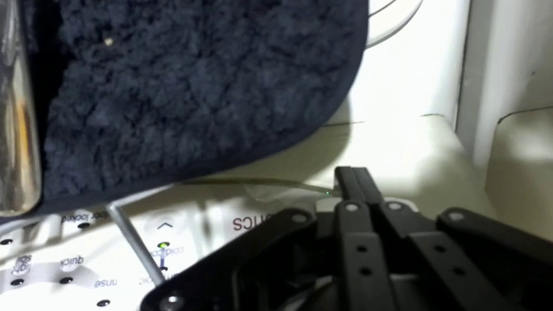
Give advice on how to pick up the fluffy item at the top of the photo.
Pinch it gently by its edge and lift slowly so it doesn't drag nearby items along.
Work out how far the point at (4, 165) is from the camera's viewpoint. Reply in plain English.
It's 0.109 m away.
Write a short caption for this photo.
Gripper near dark fabric on a white appliance
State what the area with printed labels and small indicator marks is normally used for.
Choosing and monitoring appliance settings
depth from camera for the point at (141, 176)
Reply in plain English.
Depth: 0.111 m.
